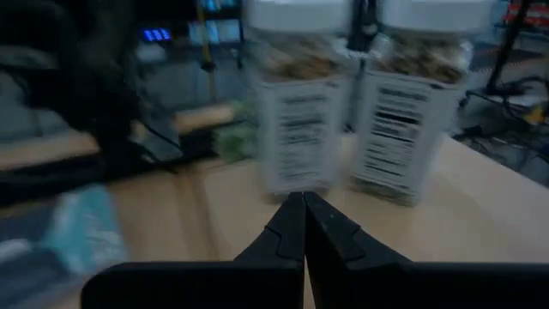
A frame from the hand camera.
<question>Pixel (463, 110) from pixel (438, 131), distance?
A) 59.9 in
B) 102.7 in
C) 20.4 in
D) 35.0 in</question>
<answer>B</answer>
<question>Would pixel (357, 250) be farther from the viewpoint than pixel (463, 110)?
A) No
B) Yes</question>
<answer>A</answer>
<question>Tell me which of pixel (93, 257) and pixel (438, 131) is more distant from the lens.
A) pixel (438, 131)
B) pixel (93, 257)</question>
<answer>B</answer>
<question>Please tell me the depth of pixel (512, 156) as seen from the camera.
A) 104.0 in
B) 239.3 in
C) 157.8 in
D) 68.6 in</question>
<answer>D</answer>
<question>Could you estimate how far pixel (348, 172) is from the camera?
A) 13.8 in
B) 7.3 in</question>
<answer>B</answer>
<question>Camera distance of pixel (509, 232)?
A) 12.1 in
B) 2.7 in
C) 5.7 in
D) 25.8 in</question>
<answer>C</answer>
